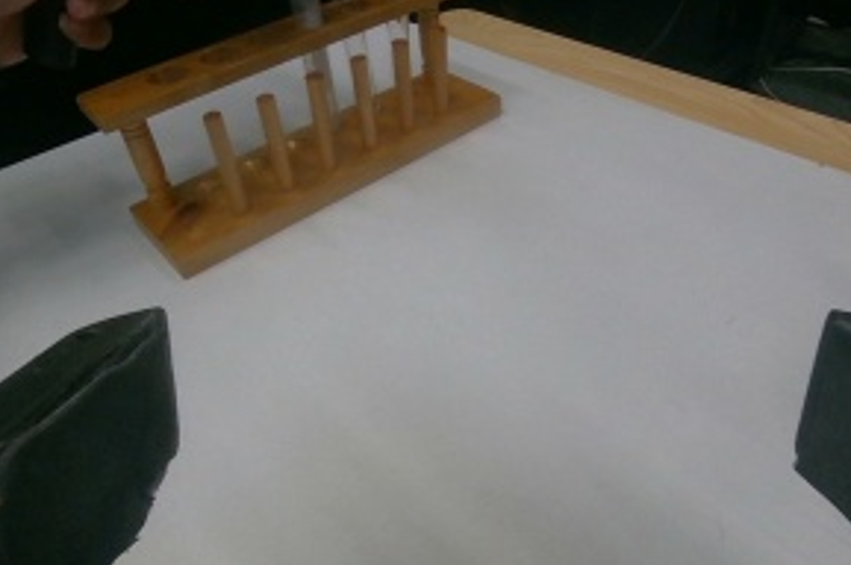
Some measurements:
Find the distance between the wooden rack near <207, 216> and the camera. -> About 36 centimeters
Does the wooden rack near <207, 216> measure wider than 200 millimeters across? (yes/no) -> No
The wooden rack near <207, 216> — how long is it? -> About 20 centimeters
